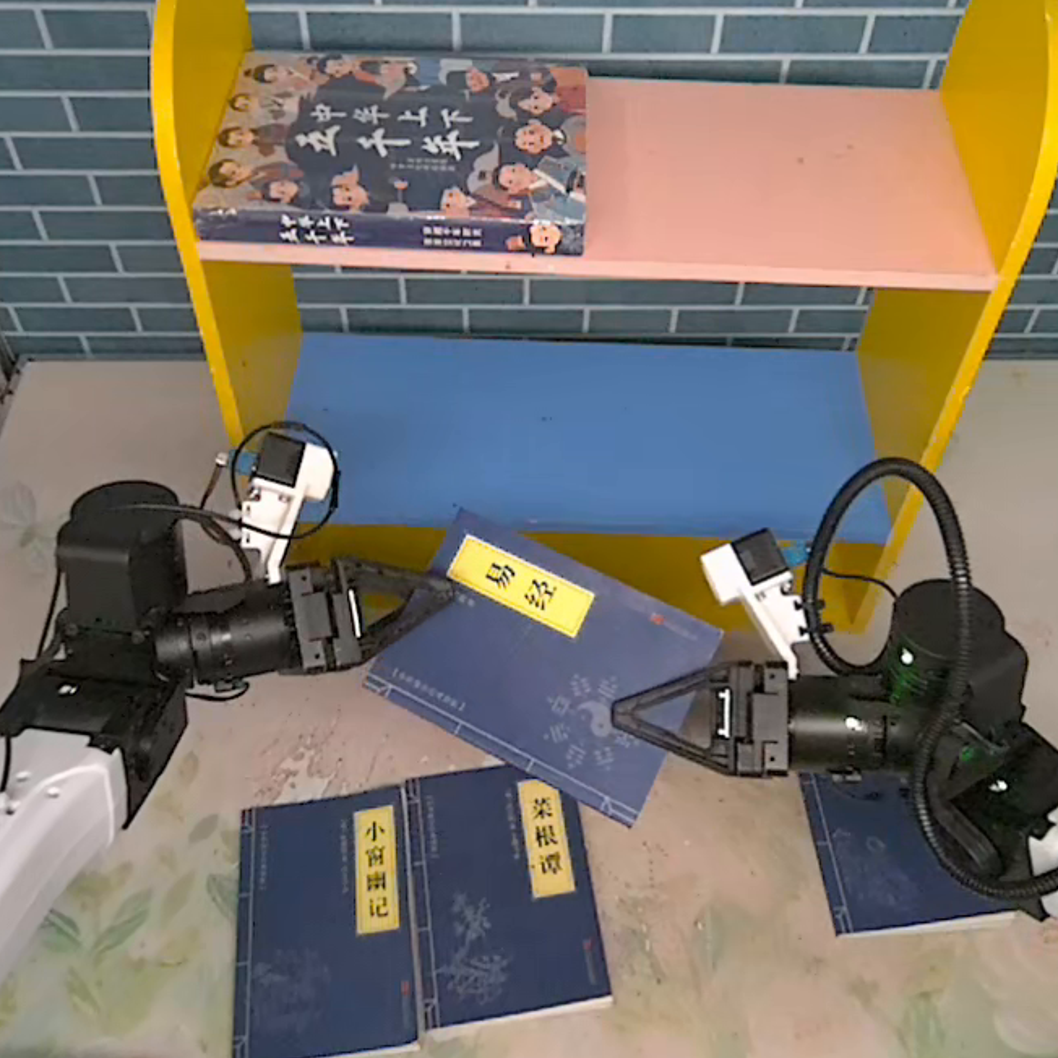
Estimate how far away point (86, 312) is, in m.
1.253
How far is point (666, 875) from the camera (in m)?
0.898
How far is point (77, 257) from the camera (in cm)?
118.9
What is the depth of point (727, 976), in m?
0.853
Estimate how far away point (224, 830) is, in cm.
92.1
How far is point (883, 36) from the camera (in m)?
1.005
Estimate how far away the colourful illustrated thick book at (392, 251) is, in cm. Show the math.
Actual size ≈ 23.3 cm
Opposite edges: (202, 245), (583, 257)
Size in the image = √((583 - 202)² + (257 - 245)²) = 381 px
Focal length ≈ 1190 px
Distance = focal length · actual size / size in the image = 1190 · 23.3 / 381 = 72.8 cm
